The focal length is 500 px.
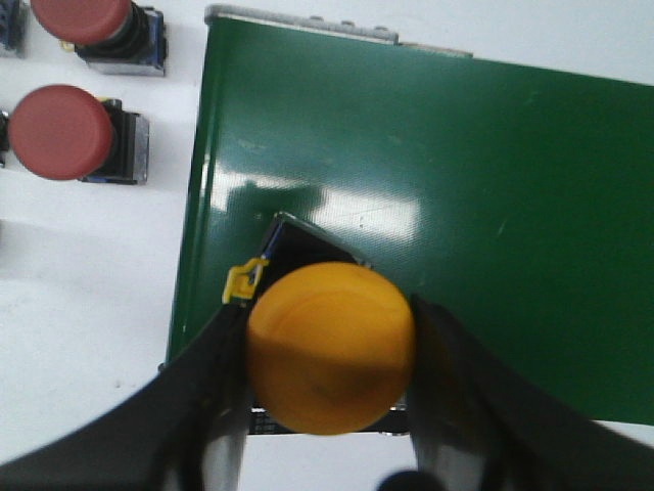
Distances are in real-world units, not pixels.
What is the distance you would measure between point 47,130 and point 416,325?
0.545 ft

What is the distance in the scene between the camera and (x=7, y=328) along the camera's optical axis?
0.271m

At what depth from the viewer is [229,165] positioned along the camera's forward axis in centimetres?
20.8

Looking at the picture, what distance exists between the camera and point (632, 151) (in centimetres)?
21.9

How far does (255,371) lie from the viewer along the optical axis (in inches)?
3.97

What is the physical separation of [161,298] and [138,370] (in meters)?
0.042

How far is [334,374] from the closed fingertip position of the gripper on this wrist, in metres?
0.015

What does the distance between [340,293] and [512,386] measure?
0.039 metres

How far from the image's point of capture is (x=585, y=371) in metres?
0.222

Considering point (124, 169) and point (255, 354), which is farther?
point (124, 169)

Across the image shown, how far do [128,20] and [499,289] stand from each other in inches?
7.67

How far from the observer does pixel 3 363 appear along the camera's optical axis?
0.893 feet

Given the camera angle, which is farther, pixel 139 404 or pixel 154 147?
pixel 154 147

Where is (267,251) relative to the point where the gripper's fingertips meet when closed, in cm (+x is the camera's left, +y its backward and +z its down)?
(1.7, -2.8, -2.6)

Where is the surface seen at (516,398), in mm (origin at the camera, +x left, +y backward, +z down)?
(-27, -73, 25)

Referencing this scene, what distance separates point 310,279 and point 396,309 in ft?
0.064

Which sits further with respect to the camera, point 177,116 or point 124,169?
point 177,116

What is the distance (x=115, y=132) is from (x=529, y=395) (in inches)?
8.05

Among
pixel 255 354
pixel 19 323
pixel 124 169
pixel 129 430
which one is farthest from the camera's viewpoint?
pixel 19 323

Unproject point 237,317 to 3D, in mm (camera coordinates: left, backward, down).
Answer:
(18, -103, 19)

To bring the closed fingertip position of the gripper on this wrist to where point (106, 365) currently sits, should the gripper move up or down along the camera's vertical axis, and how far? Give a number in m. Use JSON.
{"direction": "down", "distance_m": 0.043}

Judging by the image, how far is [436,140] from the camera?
0.214 metres

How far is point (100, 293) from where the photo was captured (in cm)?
27.4

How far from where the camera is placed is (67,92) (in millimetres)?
196

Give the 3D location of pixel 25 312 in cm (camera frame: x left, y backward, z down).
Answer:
(16.2, -27.2, 4.7)

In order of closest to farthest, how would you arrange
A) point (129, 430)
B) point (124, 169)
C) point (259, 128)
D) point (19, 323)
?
point (129, 430) < point (259, 128) < point (124, 169) < point (19, 323)

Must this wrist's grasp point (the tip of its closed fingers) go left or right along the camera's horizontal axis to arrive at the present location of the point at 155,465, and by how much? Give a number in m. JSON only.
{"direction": "left", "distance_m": 0.018}
